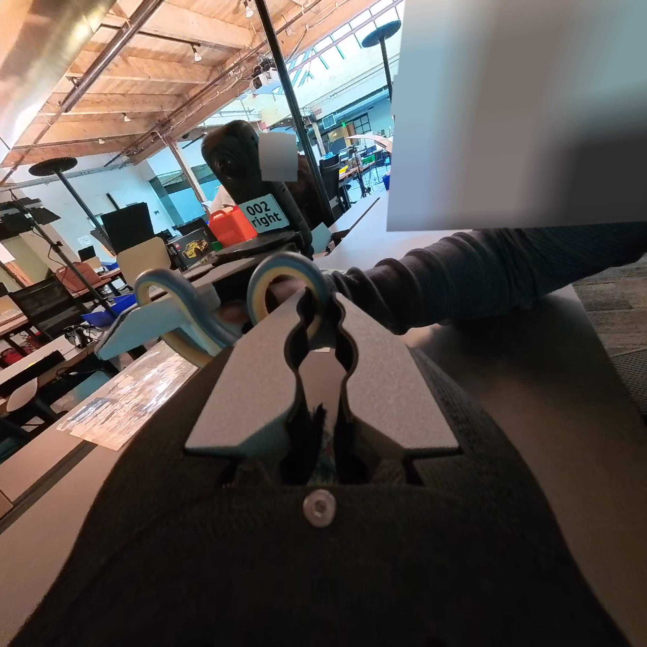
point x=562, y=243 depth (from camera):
250 millimeters
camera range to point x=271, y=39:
1276 millimeters
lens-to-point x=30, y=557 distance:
264 millimeters
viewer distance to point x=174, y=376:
470 millimeters
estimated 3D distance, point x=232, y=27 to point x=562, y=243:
6795 millimeters
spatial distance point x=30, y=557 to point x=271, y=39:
1861 millimeters
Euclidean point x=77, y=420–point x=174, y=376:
176 millimeters
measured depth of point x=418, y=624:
38 millimeters
